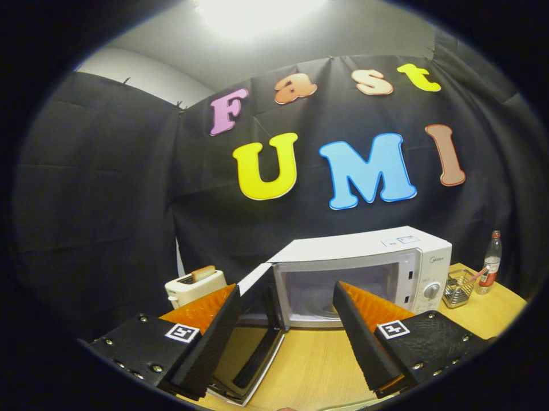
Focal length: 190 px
the toaster at (x=193, y=287) distance from lens:
46.5 centimetres
point-to-point distance the toaster at (x=193, y=287)–the surface at (x=236, y=280):
39.9 centimetres
the surface at (x=274, y=216) distance from lens:
78.1 centimetres
distance from camera to the surface at (x=236, y=280):
83.3 centimetres
distance from camera to the surface at (x=321, y=181):
70.9 centimetres
the surface at (x=275, y=264) observed depth:
36.2 centimetres
the surface at (x=184, y=226) distance from viewpoint:
93.8 centimetres
